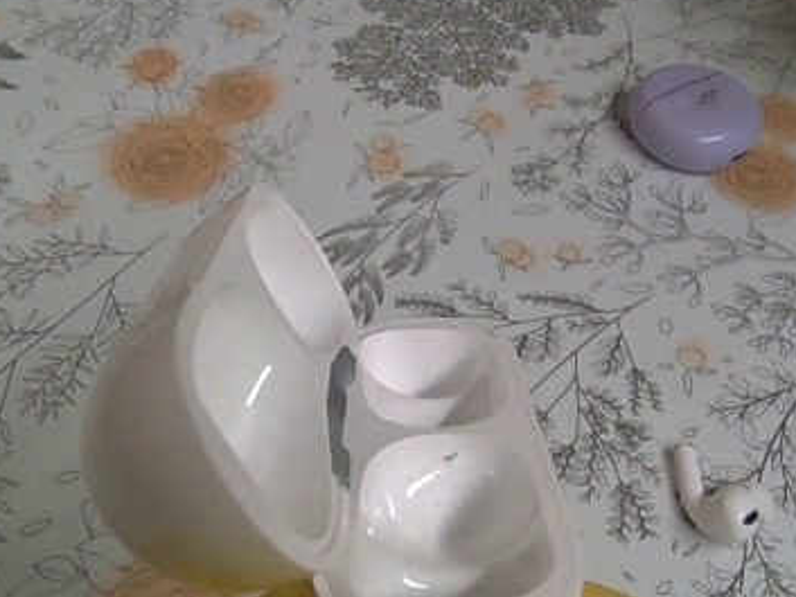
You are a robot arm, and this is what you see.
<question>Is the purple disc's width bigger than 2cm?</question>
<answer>yes</answer>
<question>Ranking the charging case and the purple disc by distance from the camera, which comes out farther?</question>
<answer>purple disc</answer>
